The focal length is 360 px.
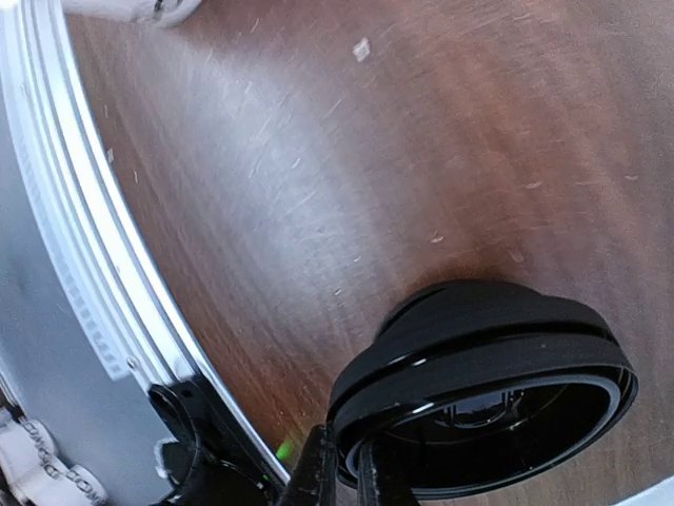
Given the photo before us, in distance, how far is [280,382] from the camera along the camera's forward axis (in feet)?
0.703

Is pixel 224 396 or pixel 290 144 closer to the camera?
pixel 290 144

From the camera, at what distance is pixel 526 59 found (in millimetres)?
138

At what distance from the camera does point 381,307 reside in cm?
18.5

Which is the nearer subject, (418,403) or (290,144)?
(418,403)

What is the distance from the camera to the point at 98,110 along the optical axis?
0.205m

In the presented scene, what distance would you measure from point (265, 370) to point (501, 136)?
0.190 meters

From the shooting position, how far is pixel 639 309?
0.485 ft

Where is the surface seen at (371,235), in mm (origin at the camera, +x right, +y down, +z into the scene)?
(14, -7, 178)

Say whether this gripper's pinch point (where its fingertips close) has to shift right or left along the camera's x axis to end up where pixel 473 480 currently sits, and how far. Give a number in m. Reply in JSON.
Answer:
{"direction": "right", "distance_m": 0.047}

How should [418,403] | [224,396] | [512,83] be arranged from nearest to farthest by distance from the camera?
[418,403] → [512,83] → [224,396]

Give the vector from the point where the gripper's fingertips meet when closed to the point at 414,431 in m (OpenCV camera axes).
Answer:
(0.023, 0.007, 0.017)

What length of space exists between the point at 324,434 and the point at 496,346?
48 mm

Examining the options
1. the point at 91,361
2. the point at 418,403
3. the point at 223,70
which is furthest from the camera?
the point at 91,361

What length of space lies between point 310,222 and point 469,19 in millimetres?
132

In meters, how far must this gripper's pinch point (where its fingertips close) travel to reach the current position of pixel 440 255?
0.105

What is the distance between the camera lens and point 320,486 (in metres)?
0.062

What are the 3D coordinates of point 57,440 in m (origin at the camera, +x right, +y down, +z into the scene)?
(-0.423, 0.281, 0.360)

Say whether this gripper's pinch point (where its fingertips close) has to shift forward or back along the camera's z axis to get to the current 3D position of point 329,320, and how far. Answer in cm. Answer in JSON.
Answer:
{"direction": "forward", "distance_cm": 10.3}

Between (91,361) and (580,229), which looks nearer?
(580,229)

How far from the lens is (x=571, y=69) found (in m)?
0.133

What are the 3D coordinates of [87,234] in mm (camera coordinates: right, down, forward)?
(-200, -13, 232)

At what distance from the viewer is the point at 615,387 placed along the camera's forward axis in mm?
67

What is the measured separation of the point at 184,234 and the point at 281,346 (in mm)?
91

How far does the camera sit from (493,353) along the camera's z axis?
0.224ft

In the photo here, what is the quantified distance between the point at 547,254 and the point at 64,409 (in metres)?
0.512

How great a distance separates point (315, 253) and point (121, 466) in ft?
1.218
